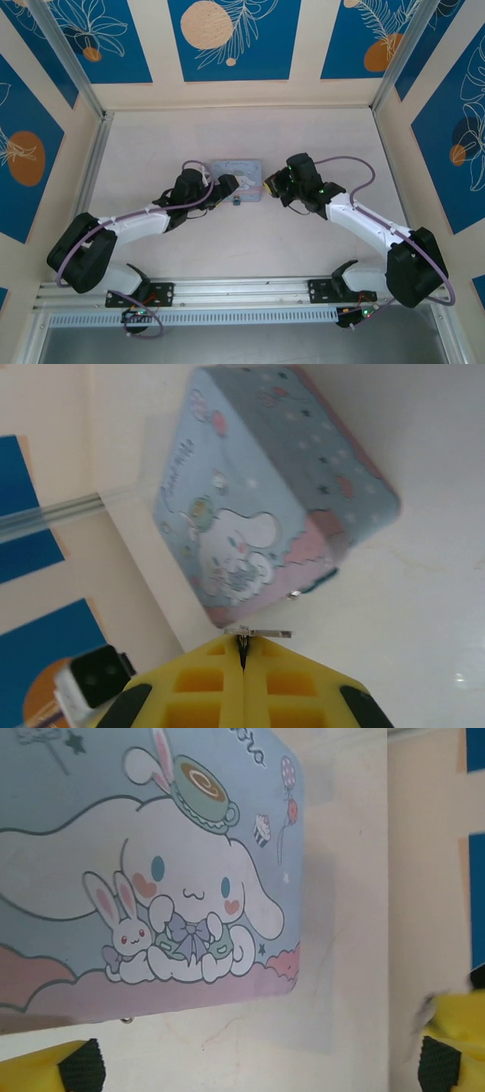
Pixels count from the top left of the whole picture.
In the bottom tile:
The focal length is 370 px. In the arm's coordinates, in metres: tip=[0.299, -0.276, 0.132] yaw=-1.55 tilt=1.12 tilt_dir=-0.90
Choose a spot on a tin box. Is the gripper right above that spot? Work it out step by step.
Tin box: pixel (95, 838)
Spot straight below the gripper: (154, 1039)
Error right in the image ≈ -0.025 m
Error up in the image ≈ 0.058 m
Image right, in the arm's axes = (cos(yaw), sin(yaw)) = (cos(-1.55), sin(-1.55)) = (0.021, -1.000)
Image up, in the arm's axes = (-sin(yaw), cos(yaw)) = (1.000, 0.021)
Move = error right × image right + error up × image up = -0.025 × (0.021, -1.000) + 0.058 × (1.000, 0.021) = (0.057, 0.026) m
Goal = tip + move = (0.299, -0.276) + (0.057, 0.026) = (0.356, -0.250) m
Distance to move = √(0.057² + 0.026²) = 0.063 m
Lined up (within 0.02 m)? 0.063 ≥ 0.02, so no
